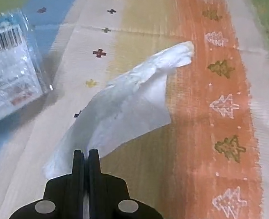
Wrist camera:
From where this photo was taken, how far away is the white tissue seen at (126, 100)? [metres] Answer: 0.132
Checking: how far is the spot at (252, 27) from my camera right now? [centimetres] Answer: 44.5
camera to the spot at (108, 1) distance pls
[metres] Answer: 0.469
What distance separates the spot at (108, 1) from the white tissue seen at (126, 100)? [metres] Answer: 0.398
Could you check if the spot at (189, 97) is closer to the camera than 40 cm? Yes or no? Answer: Yes
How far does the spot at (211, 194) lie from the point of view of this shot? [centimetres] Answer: 26.3
